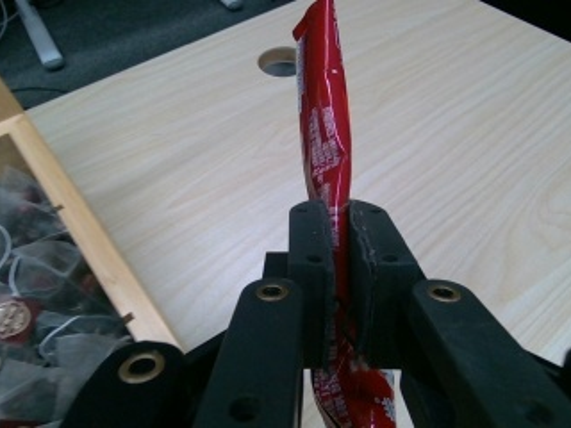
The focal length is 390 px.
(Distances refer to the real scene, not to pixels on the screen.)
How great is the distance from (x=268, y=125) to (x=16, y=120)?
0.561ft

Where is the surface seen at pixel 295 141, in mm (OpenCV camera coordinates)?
(8, -58, 310)

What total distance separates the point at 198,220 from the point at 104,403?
220mm

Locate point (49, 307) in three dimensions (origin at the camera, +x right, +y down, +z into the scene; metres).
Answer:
(-0.106, 0.042, 0.178)

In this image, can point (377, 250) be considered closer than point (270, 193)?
Yes

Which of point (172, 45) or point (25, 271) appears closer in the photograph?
point (25, 271)

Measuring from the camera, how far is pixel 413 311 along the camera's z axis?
0.070m

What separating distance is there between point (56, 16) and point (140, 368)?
6.889 feet

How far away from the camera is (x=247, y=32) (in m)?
0.406

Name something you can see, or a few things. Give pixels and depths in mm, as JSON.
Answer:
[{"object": "red sachet", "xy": [329, 134], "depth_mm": 104}]

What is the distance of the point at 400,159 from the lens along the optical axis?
0.296 m

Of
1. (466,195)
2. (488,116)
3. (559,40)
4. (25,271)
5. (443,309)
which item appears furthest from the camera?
(559,40)

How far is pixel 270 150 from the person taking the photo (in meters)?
0.305

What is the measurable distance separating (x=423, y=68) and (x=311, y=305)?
34.8 centimetres

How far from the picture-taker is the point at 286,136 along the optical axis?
31.4 centimetres

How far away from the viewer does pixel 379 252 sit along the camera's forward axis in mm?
81

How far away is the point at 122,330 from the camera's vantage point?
0.168 m

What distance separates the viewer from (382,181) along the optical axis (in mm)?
284
